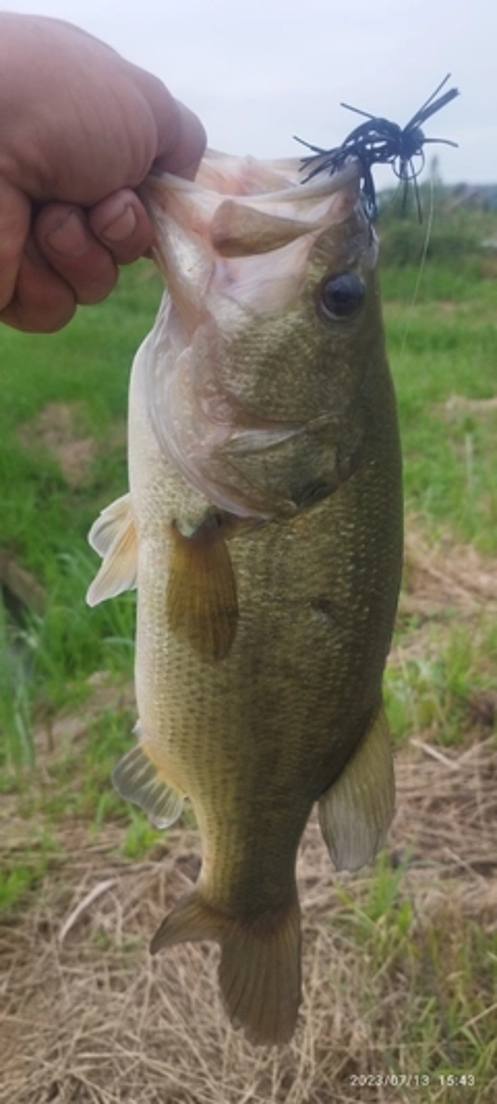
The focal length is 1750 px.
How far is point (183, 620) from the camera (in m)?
0.711
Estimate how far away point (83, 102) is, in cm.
66.5
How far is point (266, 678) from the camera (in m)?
0.717
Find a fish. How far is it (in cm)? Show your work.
Position in the image: (261, 556)
Opposite edges: (255, 1040), (261, 164)
Apparent size = √((261 - 255)² + (1040 - 164)²) = 876 px
Real size ≈ 35.0 cm
Distance from the camera = focal length · real size / apparent size = 1750 · 35.0 / 876 = 69.9 cm
